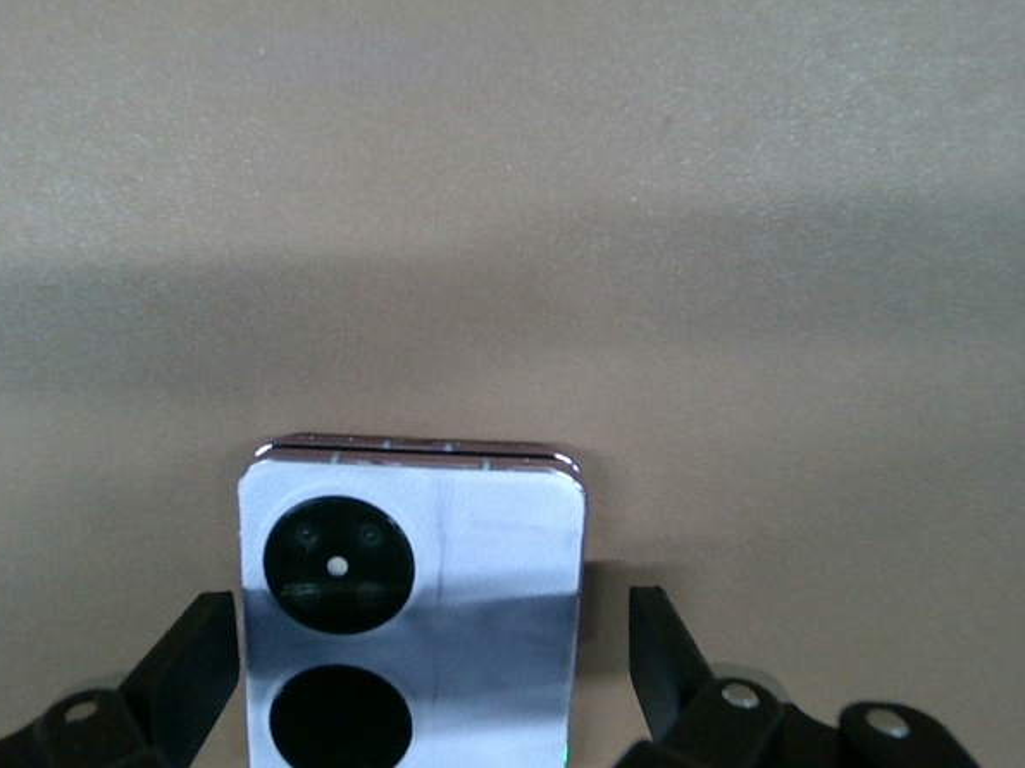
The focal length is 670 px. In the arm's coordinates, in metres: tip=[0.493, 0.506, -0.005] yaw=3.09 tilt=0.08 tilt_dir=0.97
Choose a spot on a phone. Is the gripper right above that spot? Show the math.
Phone: at (410, 569)
Spot straight below the gripper: (434, 600)
Error right in the picture ~ -0.002 m
Error up in the picture ~ 0.020 m
Picture right, in the arm's axes = (cos(yaw), sin(yaw)) = (cos(3.09), sin(3.09)) = (-0.999, 0.052)
Picture up, in the arm's axes = (-sin(yaw), cos(yaw)) = (-0.052, -0.999)
Move = error right * picture right + error up * picture up = -0.002 * (-0.999, 0.052) + 0.020 * (-0.052, -0.999) = (0.001, -0.020) m
Goal = tip + move = (0.493, 0.506) + (0.001, -0.020) = (0.494, 0.486) m
Length of the move = sqrt(0.001**2 + (-0.020)**2) = 0.02002 m
Lined up (within 0.02 m)? 0.02002 >= 0.02, so no
